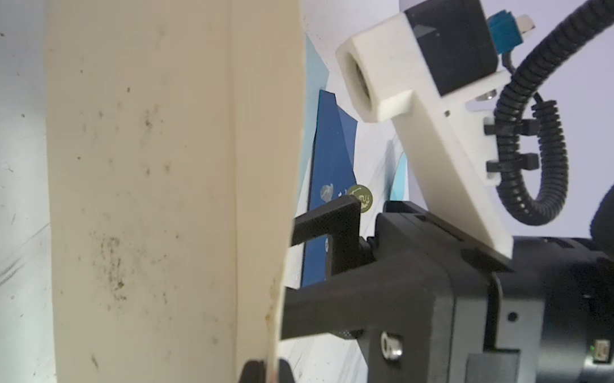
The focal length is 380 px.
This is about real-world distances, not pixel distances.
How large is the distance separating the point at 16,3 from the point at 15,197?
0.294ft

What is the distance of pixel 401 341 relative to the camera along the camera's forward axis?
0.378 feet

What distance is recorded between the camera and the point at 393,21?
12.7cm

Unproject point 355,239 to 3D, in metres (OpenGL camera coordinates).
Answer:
(0.023, -0.022, -0.194)

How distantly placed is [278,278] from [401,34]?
86 mm

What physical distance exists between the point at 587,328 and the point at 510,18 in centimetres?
10.4

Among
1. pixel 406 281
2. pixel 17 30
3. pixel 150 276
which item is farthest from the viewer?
pixel 17 30

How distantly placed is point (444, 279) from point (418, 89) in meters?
0.058

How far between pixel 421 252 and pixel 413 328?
0.027 metres

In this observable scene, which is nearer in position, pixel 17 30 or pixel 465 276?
pixel 465 276

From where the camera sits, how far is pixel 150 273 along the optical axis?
13.3 centimetres

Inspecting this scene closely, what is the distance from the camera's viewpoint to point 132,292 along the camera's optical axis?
14.2 cm

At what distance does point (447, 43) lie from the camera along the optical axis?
0.422 feet

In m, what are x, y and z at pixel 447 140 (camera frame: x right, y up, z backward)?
(0.046, 0.016, -0.131)

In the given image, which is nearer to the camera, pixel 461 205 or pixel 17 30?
pixel 461 205

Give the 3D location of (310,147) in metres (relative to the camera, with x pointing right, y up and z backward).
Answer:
(0.001, 0.047, -0.424)

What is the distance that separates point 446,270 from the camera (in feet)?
0.383

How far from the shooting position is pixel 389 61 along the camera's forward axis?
0.421 feet

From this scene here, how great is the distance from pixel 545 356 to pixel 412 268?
0.063 metres

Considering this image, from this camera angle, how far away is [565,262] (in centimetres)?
15.7

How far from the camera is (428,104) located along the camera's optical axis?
130mm

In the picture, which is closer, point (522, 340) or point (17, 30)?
point (522, 340)

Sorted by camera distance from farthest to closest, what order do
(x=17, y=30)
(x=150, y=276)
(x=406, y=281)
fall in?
(x=17, y=30), (x=150, y=276), (x=406, y=281)
